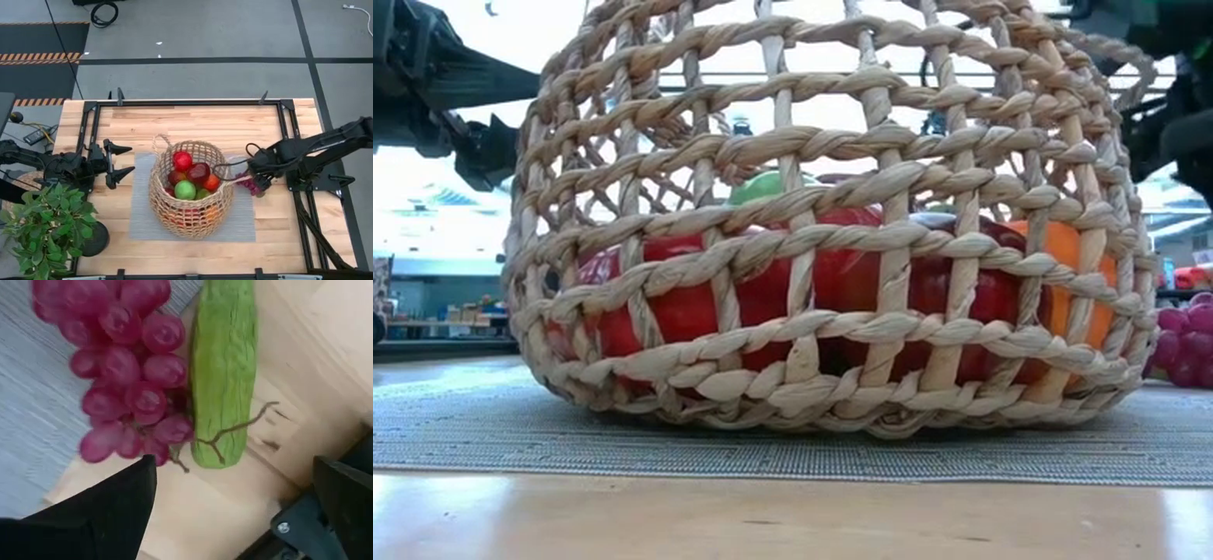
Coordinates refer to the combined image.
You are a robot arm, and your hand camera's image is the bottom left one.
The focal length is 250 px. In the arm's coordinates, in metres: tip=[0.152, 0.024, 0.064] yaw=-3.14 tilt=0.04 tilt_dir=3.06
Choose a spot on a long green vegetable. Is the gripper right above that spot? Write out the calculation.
Long green vegetable: pixel (222, 366)
Spot straight below the gripper: (231, 428)
Offset right in the picture ≈ -0.005 m
Offset up in the picture ≈ 0.036 m
Picture right, in the arm's axes = (cos(yaw), sin(yaw)) = (cos(-3.14), sin(-3.14)) = (-1.000, -0.002)
Picture up, in the arm's axes = (-sin(yaw), cos(yaw)) = (0.002, -1.000)
Move = offset right × picture right + offset up × picture up = -0.005 × (-1.000, -0.002) + 0.036 × (0.002, -1.000) = (0.005, -0.036) m
Goal = tip + move = (0.152, 0.024) + (0.005, -0.036) = (0.157, -0.012) m
Length of the move = √(0.005² + (-0.036)²) = 0.036 m
Lined up (within 0.02 m)? 0.036 ≥ 0.02, so no
